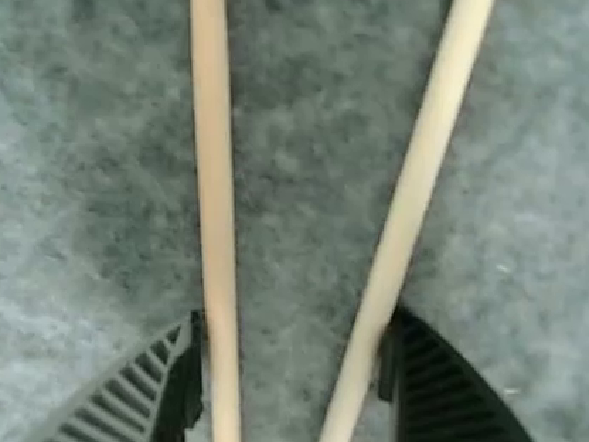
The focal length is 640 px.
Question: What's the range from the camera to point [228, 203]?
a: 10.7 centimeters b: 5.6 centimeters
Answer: a

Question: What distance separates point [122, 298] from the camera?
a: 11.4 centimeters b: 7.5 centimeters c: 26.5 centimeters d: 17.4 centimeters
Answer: a

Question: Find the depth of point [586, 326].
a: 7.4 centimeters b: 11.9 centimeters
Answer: b

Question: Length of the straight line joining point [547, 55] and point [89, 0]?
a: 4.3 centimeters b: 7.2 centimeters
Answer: b

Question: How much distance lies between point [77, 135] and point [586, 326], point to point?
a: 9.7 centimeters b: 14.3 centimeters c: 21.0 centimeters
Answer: a

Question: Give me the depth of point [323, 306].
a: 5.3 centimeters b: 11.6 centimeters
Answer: b

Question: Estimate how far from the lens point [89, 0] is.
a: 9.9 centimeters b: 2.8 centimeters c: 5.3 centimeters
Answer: a

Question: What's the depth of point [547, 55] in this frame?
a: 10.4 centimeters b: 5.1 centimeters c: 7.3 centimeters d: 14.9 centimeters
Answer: a

